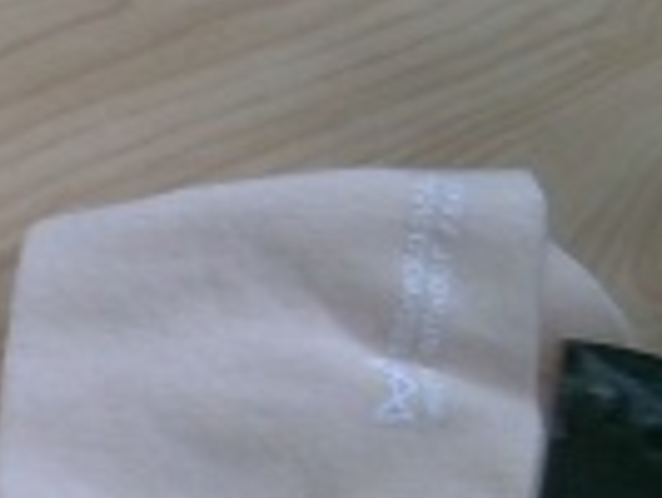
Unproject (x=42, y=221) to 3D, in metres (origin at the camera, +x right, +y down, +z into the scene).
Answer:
(-0.053, -0.006, 0.198)

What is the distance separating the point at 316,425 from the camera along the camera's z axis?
0.168m

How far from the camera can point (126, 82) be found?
0.790ft

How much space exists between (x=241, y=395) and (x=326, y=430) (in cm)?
1.4

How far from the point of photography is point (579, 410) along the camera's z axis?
9.8cm

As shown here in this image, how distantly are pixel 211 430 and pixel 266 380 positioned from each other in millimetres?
12

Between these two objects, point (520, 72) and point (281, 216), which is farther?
point (520, 72)

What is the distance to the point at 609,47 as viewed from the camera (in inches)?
12.88

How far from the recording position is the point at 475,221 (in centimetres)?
18.0

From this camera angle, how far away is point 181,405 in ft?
0.542

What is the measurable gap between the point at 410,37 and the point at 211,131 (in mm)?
79

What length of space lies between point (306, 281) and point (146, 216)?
2.8 centimetres

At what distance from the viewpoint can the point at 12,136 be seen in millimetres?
213

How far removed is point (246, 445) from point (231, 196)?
4.1cm

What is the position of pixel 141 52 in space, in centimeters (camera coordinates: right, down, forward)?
(-4.3, -4.5, 25.0)

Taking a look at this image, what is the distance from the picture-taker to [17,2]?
24.9cm

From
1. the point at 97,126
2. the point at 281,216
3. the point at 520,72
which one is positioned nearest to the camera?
the point at 281,216

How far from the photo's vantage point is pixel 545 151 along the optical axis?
276 mm

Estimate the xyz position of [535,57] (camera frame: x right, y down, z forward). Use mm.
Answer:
(50, -48, 310)

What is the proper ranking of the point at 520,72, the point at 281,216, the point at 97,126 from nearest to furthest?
the point at 281,216 < the point at 97,126 < the point at 520,72
